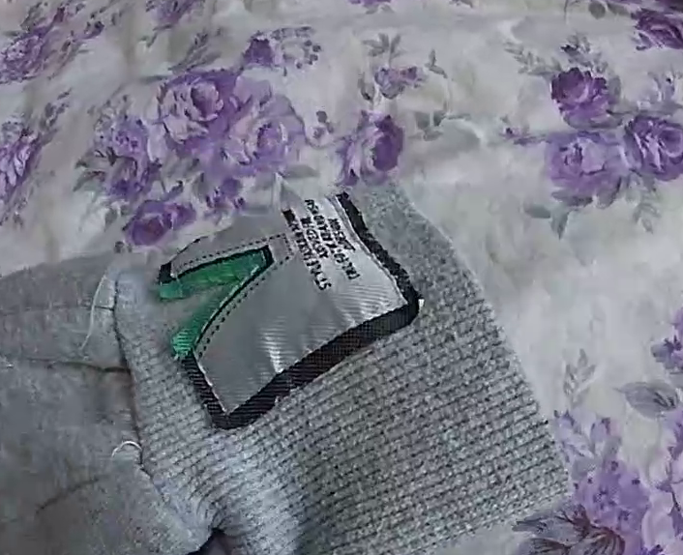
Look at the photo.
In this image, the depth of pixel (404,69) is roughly 0.159 meters.
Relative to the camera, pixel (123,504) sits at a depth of 0.094 meters.
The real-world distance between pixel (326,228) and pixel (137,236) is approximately 0.065 meters.
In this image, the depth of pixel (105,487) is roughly 0.097 meters.
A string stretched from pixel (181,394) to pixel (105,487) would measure 0.022 meters.
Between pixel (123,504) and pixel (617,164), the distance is 0.129 meters.
